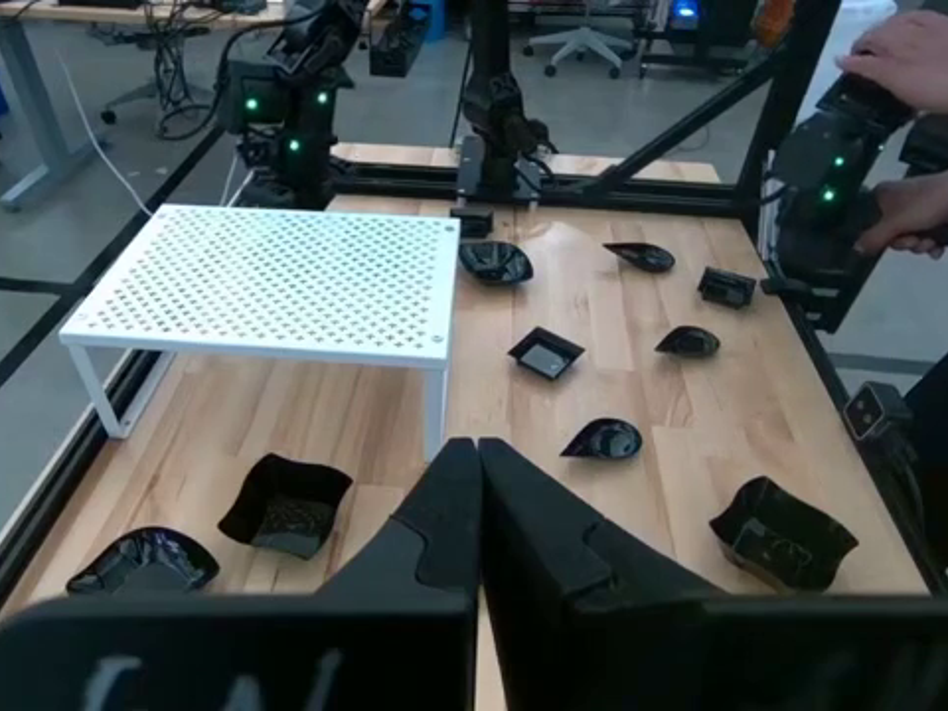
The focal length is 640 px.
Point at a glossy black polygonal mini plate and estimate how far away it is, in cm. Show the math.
Location: (283, 514)
Edges: (241, 486), (332, 524)
Span in pixels = √((332 - 241)² + (524 - 486)²) = 99 px
True span ≈ 8.5 cm
Depth = focal length · true span / span in pixels = 640 · 8.5 / 99 = 54.9 cm
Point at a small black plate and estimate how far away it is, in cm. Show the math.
Location: (546, 354)
Edges: (522, 342), (568, 365)
Span in pixels = √((568 - 522)² + (365 - 342)²) = 51 px
True span ≈ 5.6 cm
Depth = focal length · true span / span in pixels = 640 · 5.6 / 51 = 70.3 cm
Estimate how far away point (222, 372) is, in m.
0.688
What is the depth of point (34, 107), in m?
2.482
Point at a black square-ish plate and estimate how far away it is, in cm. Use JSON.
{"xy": [783, 540], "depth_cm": 50.5}
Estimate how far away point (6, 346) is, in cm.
197.3
